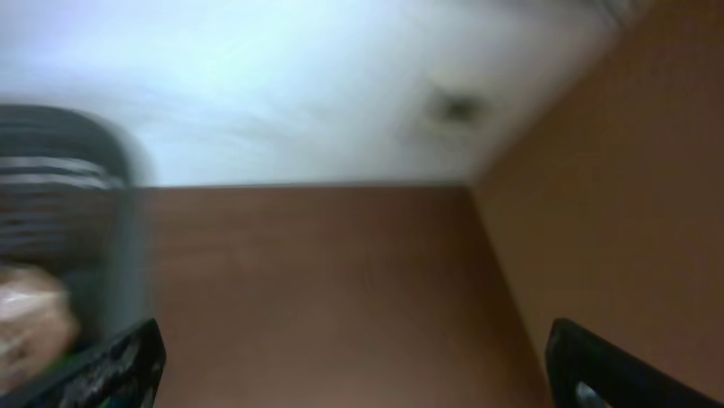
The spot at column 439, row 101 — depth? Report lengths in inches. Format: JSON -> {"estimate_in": 21.0}
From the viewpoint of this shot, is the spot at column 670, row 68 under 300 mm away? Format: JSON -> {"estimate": false}
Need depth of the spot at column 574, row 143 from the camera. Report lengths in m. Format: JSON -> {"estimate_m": 0.554}
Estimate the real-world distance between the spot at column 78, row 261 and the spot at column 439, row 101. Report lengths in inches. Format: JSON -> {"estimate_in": 20.2}
